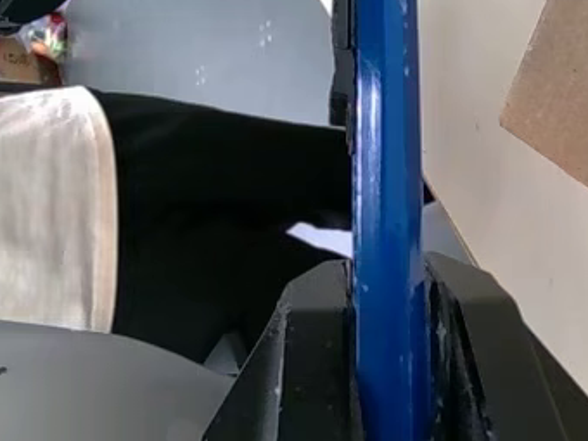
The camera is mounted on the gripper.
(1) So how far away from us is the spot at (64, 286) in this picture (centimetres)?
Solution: 66 centimetres
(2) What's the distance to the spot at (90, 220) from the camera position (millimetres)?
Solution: 668 millimetres
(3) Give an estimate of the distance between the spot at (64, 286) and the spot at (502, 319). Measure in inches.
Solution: 25 inches
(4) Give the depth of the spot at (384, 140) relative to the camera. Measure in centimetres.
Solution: 8 centimetres
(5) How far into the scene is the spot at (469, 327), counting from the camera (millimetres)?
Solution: 72 millimetres
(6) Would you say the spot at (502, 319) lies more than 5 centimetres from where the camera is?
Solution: Yes
